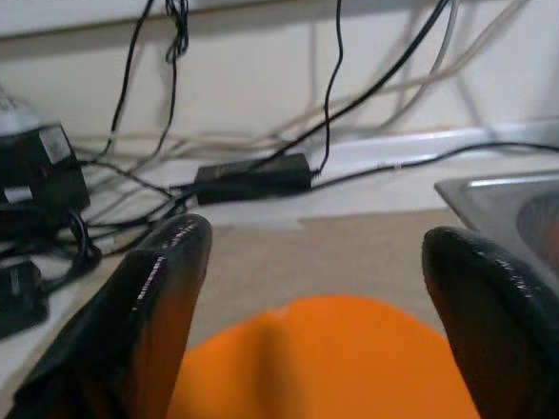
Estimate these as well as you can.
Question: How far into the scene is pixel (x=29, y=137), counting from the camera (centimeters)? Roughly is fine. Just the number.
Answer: 42

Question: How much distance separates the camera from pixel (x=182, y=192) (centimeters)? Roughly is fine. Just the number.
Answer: 46

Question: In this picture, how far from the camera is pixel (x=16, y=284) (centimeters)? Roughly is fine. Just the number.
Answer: 31

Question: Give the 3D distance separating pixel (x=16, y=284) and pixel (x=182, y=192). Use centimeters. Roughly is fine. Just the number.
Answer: 20

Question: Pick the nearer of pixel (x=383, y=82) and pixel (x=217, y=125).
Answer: pixel (x=383, y=82)

